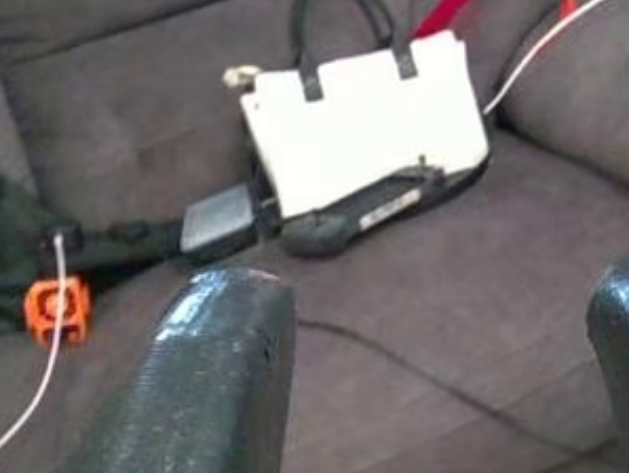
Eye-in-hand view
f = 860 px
Q1. What depth would a depth sensor at the camera report for point 575,155?
1. 183 cm
2. 104 cm
A1. 2

Q2. What depth would a depth sensor at the camera report for point 32,433?
1. 88 cm
2. 42 cm
A2. 1

Q3. What depth would a depth sensor at the camera report for point 376,167?
1. 68 cm
2. 107 cm
A3. 2

Q4. What depth would a depth sensor at the camera report for point 336,419?
1. 171 cm
2. 246 cm
3. 120 cm
4. 83 cm
A4. 4

